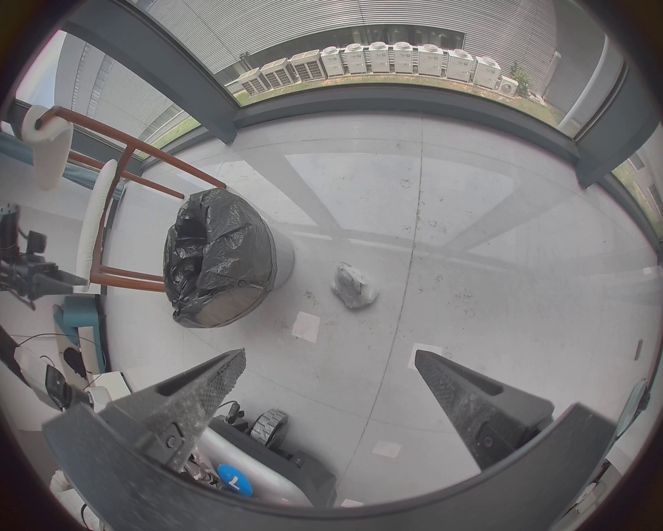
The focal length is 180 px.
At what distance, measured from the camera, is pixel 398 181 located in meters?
0.44

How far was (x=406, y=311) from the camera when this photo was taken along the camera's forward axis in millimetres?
401

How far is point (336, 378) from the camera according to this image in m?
0.43

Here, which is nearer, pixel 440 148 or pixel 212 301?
pixel 212 301

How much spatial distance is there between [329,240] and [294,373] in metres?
0.39

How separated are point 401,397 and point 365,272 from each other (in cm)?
33.5

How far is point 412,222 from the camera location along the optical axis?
421 mm

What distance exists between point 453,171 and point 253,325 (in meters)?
0.74

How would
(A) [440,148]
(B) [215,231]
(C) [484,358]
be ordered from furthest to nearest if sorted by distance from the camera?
(A) [440,148] → (C) [484,358] → (B) [215,231]

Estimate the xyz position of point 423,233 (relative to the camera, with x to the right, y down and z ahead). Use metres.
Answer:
(0.228, -0.082, 0.410)

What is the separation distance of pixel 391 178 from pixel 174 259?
0.56 m

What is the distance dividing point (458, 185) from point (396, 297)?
34.3cm

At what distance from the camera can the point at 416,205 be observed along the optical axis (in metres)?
0.42

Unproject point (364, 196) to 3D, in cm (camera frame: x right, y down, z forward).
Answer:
(9.2, -18.8, 46.3)

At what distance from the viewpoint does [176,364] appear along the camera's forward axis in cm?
63.4

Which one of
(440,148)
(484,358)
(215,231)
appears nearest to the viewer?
(215,231)

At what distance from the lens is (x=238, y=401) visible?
0.51 metres

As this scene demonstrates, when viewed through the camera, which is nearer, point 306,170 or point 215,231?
point 215,231

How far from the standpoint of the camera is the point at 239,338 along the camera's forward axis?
1.738 ft

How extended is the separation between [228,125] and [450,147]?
87.7 centimetres

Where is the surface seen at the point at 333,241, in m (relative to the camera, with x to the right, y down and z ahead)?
(0.006, -0.066, 0.474)

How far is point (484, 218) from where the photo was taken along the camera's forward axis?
0.36 metres

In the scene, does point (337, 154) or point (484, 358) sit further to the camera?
point (337, 154)
